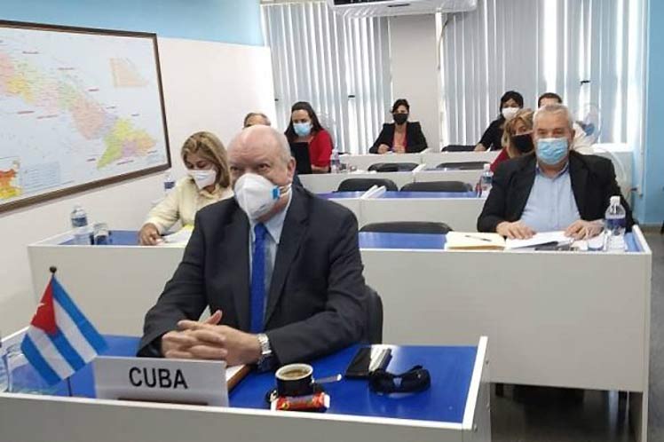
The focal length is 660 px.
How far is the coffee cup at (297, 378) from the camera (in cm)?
138.7
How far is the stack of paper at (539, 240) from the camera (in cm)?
262.1
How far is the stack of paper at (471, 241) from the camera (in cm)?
269.5
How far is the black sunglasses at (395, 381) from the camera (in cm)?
142.6
